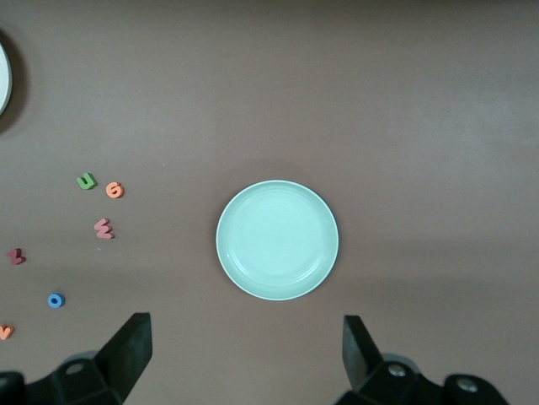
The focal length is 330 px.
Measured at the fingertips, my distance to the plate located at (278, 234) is 38.1 centimetres.
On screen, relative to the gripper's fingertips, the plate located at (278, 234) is higher.
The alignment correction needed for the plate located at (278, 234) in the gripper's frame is 2.6 centimetres right and 3.5 centimetres down.
